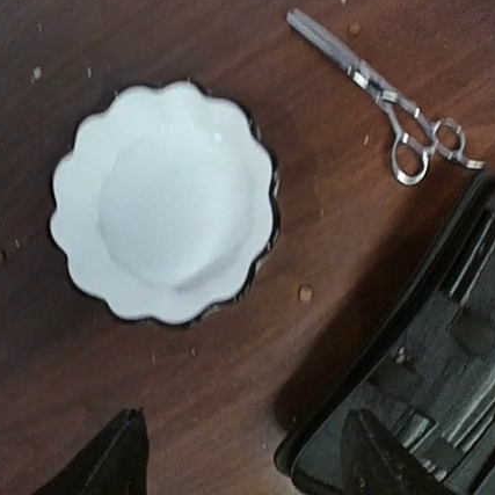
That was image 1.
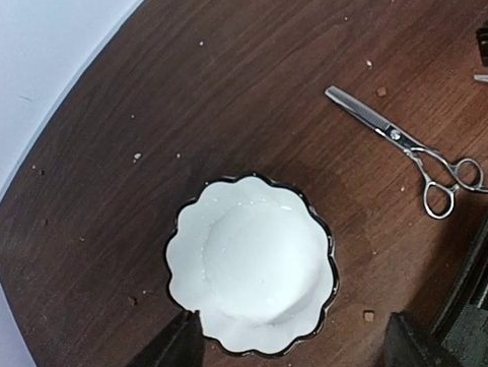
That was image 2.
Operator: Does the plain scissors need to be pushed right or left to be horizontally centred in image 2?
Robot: left
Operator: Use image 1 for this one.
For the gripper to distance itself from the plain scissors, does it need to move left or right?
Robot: left
